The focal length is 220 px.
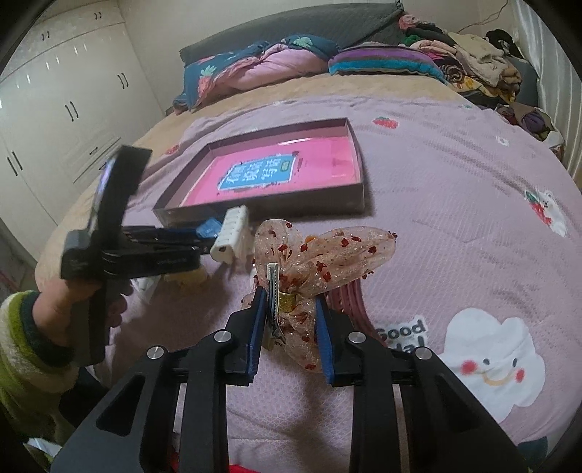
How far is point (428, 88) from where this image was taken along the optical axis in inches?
23.23

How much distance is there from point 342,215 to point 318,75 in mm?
1210

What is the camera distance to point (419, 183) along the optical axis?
0.821ft

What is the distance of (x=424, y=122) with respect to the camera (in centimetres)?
36.6

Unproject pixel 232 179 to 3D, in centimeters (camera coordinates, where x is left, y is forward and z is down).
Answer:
(9.5, 35.8, -10.1)

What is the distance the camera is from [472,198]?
0.21m

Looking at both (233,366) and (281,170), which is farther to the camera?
(281,170)

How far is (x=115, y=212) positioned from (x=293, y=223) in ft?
0.61

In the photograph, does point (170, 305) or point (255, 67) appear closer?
point (170, 305)

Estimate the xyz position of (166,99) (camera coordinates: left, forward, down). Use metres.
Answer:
(1.551, 2.090, -1.763)

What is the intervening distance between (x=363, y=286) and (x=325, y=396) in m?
0.10

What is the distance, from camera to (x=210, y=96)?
113.4 cm

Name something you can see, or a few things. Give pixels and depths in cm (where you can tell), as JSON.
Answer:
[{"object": "sheer pink bow", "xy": [327, 250], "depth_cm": 12.9}, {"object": "tray", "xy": [359, 181]}]

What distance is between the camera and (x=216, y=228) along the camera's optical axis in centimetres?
25.2

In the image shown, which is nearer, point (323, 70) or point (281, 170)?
point (281, 170)

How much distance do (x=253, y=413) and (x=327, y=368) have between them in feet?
0.39

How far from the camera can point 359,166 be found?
0.25 meters

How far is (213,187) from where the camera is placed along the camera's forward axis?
0.36 metres
